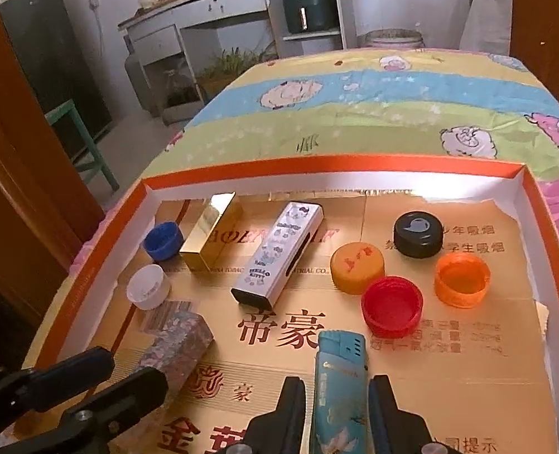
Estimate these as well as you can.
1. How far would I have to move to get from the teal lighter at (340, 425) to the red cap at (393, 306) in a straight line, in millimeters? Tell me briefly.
67 millimeters or so.
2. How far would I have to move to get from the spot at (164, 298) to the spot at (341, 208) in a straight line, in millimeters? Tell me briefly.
133 millimeters or so.
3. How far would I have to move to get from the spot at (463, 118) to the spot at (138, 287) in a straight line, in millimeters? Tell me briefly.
325 millimeters or so.
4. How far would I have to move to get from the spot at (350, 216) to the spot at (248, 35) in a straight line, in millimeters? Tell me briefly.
1918 millimeters or so.
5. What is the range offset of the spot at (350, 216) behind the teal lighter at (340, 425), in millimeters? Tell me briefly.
My estimate is 110 millimeters.
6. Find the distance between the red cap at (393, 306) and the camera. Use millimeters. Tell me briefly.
Close to 158 millimeters.
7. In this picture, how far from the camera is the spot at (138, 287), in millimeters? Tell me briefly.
215 millimeters from the camera.
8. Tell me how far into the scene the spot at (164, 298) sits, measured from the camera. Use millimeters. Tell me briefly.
Roughly 214 millimeters.
